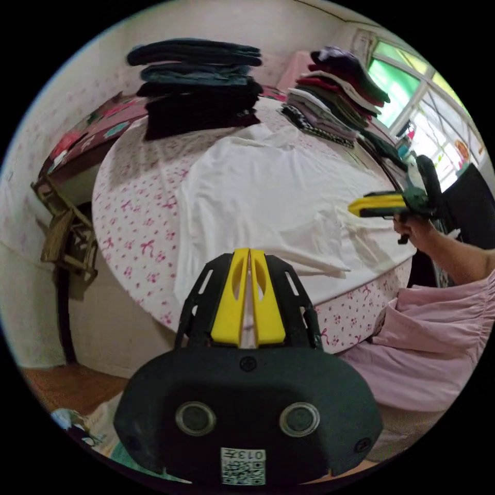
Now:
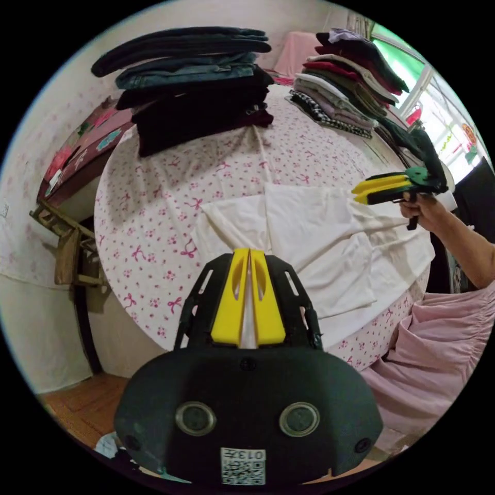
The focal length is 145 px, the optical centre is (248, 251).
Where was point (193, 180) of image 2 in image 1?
[184, 158]
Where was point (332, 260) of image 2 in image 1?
[298, 225]
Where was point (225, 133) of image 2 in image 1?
[218, 130]
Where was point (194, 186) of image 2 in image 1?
[185, 162]
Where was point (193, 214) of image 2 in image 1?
[179, 180]
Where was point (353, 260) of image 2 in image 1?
[320, 230]
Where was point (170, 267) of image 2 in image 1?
[151, 215]
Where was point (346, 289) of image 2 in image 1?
[314, 253]
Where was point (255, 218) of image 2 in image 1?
[229, 185]
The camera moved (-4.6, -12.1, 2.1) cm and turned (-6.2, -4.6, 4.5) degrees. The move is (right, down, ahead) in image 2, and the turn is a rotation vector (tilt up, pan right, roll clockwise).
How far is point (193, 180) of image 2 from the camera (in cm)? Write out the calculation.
Same point in image 1: (184, 158)
Lens distortion: too large to triangulate
Depth ≈ 30.9 cm
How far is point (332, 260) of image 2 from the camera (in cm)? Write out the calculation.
Same point in image 1: (298, 225)
Lens distortion: too large to triangulate
Depth ≈ 27.7 cm
